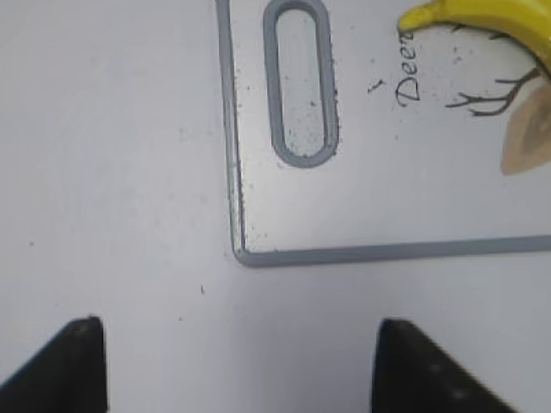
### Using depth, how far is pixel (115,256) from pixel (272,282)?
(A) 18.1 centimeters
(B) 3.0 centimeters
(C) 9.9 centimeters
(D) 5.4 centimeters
C

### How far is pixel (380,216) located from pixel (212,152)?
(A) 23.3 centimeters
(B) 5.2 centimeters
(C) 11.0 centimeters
C

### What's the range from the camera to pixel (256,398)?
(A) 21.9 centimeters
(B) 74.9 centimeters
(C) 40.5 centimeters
C

